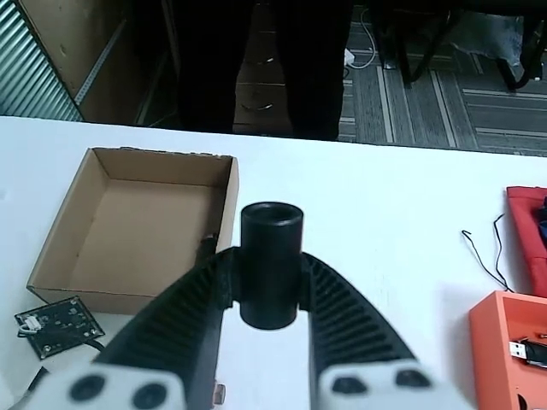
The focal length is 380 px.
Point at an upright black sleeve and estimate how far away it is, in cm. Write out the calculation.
Position in the image: (271, 260)
Endpoints: (263, 330), (275, 201)
Apparent span = sqrt((275 - 263)^2 + (330 - 201)^2) = 130 px
Actual span: about 4.8 cm
Distance from the camera = focal length * actual span / apparent span = 380 * 4.8 / 130 = 14.0 cm
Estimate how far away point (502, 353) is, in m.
0.288
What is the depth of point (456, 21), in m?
1.685
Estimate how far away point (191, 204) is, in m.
0.408
